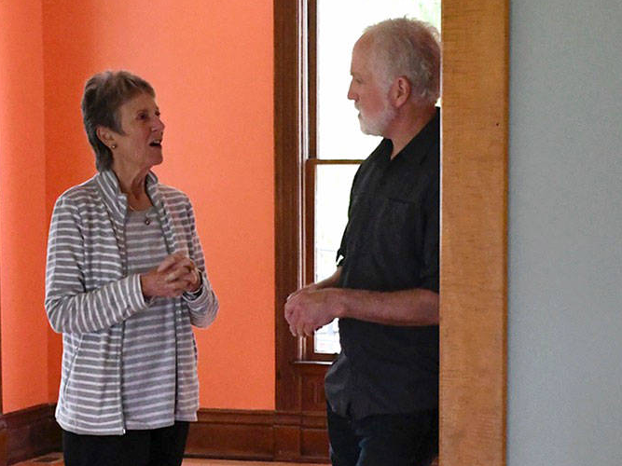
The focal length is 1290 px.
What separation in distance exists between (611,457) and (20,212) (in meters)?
5.53

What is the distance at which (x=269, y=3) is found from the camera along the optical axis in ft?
25.1

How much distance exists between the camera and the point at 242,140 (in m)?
7.71

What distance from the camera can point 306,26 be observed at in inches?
302

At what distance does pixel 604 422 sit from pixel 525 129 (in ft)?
2.04

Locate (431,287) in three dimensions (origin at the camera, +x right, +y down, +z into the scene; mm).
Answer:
(303, 138, 3253)

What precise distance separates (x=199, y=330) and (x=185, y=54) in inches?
65.2

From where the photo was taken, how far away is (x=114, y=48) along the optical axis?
7828mm

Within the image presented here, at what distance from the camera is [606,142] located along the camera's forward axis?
8.59 ft

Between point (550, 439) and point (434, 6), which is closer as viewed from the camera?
point (550, 439)

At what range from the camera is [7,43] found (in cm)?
751

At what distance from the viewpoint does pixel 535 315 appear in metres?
2.66

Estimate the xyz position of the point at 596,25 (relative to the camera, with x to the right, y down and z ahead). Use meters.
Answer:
(0.57, -0.42, 2.63)

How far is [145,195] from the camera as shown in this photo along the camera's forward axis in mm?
3912

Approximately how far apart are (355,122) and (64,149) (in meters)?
1.79

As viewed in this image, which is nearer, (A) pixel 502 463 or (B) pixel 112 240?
(A) pixel 502 463

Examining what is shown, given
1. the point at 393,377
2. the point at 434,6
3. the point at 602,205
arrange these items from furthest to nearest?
the point at 434,6 → the point at 393,377 → the point at 602,205

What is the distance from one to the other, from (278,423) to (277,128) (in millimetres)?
1759

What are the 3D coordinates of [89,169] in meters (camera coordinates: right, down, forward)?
(-1.34, -0.39, 7.82)

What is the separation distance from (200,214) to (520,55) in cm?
520

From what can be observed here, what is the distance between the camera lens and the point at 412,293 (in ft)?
10.4

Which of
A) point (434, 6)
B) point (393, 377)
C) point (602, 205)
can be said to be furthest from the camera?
point (434, 6)
